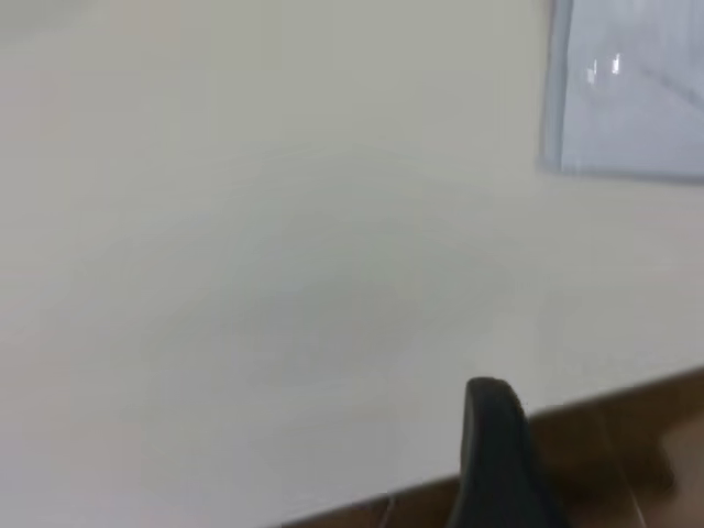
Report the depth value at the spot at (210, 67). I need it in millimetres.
593 mm
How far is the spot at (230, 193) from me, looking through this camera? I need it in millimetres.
545 mm
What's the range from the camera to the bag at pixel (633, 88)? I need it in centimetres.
56.1 cm
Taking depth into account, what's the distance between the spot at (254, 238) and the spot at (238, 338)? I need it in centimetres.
8.2 cm
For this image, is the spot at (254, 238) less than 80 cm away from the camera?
yep
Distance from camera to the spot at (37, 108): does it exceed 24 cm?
yep
